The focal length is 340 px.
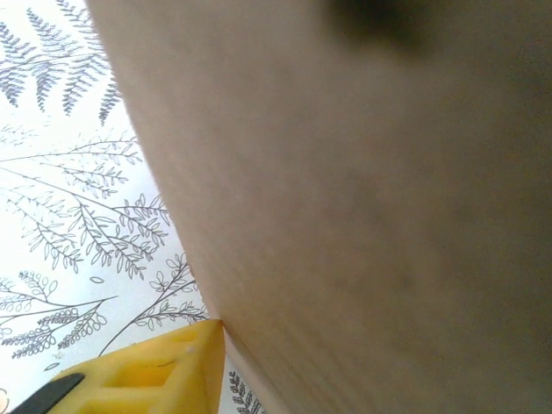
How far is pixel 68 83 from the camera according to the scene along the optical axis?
0.189 metres

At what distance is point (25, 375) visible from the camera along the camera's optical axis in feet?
0.438

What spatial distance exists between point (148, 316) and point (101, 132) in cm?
9.9

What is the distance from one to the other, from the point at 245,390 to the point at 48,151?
149 mm

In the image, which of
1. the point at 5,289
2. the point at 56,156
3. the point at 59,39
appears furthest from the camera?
the point at 59,39

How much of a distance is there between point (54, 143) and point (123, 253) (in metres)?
0.070

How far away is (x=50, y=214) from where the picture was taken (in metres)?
0.160

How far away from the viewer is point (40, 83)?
186 millimetres

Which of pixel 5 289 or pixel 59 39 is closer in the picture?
pixel 5 289

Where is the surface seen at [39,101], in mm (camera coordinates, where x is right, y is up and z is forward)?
(-125, 56, 182)

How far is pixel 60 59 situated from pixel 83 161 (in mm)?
70

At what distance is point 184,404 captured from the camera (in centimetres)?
6.1

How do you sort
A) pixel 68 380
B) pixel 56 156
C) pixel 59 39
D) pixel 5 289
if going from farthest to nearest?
pixel 59 39
pixel 56 156
pixel 5 289
pixel 68 380

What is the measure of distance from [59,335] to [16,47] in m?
0.161

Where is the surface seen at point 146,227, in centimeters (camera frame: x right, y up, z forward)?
(-6.2, -1.0, 16.5)

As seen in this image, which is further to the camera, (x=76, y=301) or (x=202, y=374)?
(x=76, y=301)

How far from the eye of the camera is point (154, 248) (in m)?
0.162

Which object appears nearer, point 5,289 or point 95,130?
point 5,289

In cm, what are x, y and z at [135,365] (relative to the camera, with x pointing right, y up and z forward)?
(-2.9, -3.3, 7.1)

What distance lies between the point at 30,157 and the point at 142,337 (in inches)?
4.15

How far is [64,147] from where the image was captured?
0.570ft

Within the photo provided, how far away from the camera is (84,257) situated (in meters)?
0.155

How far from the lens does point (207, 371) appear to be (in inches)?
3.00
